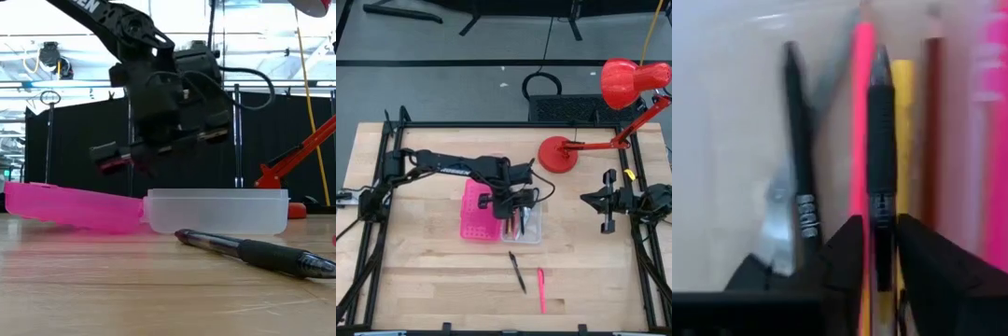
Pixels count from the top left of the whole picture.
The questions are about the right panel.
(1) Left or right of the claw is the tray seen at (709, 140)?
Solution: left
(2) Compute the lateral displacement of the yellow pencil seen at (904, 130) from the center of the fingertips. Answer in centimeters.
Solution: 1.1cm right
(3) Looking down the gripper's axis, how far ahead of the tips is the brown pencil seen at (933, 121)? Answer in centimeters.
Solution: 2.2cm
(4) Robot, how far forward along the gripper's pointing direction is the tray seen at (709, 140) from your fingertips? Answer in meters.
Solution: 0.060m
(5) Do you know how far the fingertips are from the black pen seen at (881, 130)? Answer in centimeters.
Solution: 3.5cm
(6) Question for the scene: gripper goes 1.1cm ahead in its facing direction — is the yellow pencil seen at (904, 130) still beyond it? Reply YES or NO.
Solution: YES
